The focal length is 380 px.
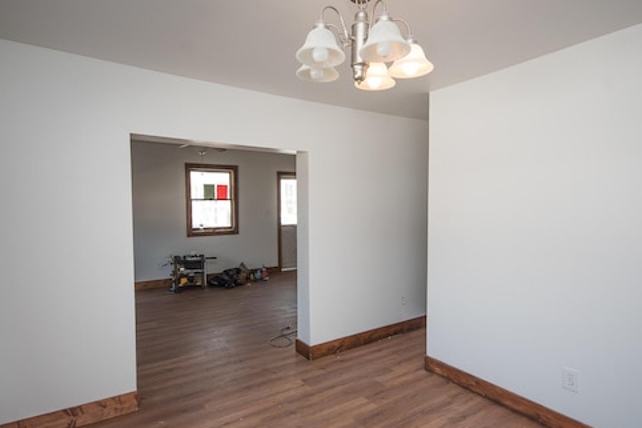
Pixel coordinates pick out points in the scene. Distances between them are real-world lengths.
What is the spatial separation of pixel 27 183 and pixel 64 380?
1283 mm

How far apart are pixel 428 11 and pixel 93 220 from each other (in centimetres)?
240

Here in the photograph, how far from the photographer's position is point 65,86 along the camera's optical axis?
99.1 inches

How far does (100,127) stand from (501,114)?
9.17 feet

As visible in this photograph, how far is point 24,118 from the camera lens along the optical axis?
2.40 m

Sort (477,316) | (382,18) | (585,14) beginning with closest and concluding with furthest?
1. (382,18)
2. (585,14)
3. (477,316)

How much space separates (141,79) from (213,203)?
191 inches

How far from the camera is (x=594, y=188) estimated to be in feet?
7.27

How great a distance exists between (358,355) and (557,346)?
1.80 m

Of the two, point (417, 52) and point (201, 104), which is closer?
point (417, 52)

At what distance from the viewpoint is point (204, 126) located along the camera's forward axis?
3003 millimetres

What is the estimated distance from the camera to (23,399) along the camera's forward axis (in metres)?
2.37

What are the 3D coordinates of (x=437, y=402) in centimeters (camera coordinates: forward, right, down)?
(275, 88, 142)

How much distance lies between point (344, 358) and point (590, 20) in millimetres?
3138

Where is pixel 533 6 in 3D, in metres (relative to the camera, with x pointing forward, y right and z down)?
(1.86, 1.04, -1.01)

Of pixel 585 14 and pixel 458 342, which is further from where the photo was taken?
pixel 458 342

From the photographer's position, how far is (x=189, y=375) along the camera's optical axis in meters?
3.27

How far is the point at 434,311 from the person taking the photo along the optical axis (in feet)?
10.7

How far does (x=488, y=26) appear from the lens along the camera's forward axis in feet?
6.81

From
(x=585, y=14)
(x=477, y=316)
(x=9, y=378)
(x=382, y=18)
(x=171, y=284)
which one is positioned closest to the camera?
(x=382, y=18)

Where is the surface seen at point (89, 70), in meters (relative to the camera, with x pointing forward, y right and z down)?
(2.59, -1.51, -0.94)

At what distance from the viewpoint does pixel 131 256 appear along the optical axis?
2.70m
